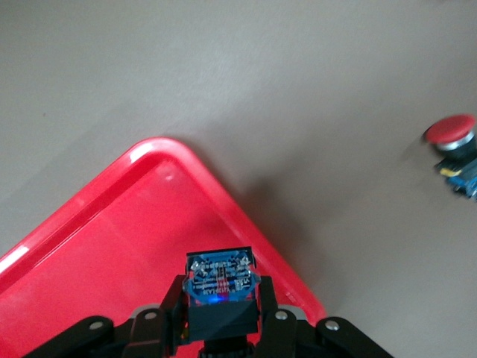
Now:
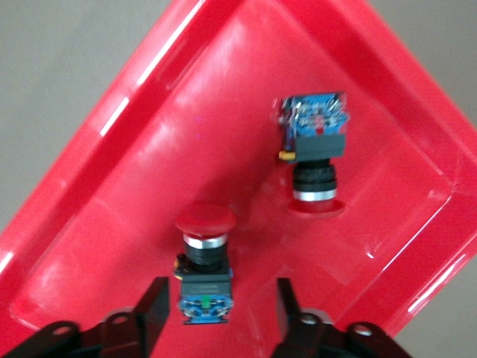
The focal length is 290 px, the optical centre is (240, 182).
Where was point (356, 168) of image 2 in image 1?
hidden
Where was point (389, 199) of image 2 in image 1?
hidden
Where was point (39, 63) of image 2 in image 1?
[21, 179]
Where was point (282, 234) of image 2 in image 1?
hidden
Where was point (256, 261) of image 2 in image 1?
hidden
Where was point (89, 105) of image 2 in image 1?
[48, 208]
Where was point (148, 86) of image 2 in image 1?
[82, 213]
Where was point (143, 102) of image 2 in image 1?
[79, 219]
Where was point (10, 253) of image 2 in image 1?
out of view
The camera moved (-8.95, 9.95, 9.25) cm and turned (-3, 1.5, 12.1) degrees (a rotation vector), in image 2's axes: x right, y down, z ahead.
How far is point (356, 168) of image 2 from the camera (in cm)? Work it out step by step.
Match in image 1: hidden, so can't triangulate
Depth by eye ~ 21.3 cm
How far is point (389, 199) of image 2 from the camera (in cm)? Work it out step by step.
Match in image 1: hidden, so can't triangulate
Depth by eye ~ 22.2 cm
